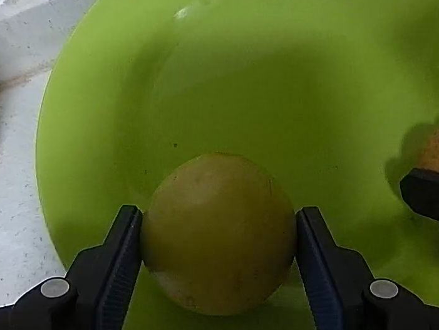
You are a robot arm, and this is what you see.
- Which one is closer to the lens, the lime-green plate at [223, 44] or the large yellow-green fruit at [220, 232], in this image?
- The large yellow-green fruit
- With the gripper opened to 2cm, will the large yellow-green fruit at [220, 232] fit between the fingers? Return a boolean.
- False
